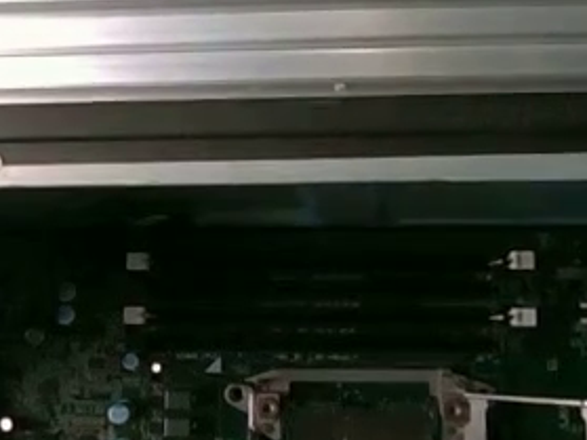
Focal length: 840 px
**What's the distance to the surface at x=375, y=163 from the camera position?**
17.8 centimeters

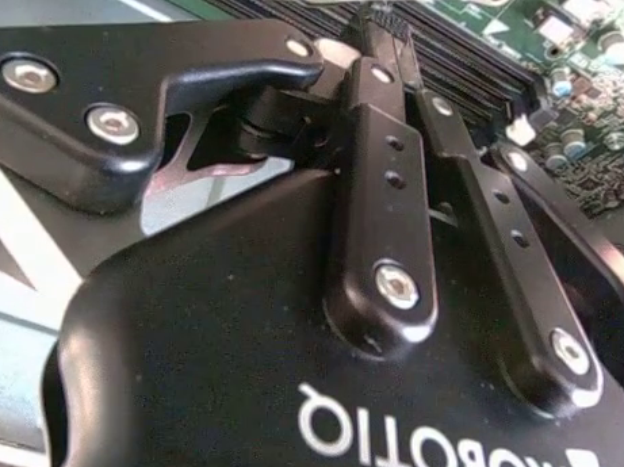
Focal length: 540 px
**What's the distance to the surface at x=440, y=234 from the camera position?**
8.4 centimeters

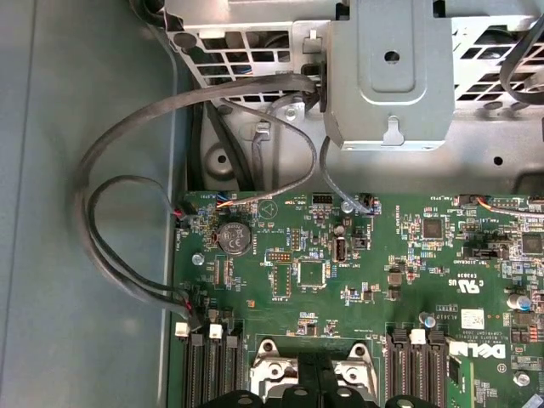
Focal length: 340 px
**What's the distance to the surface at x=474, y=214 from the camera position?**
20.6 centimeters

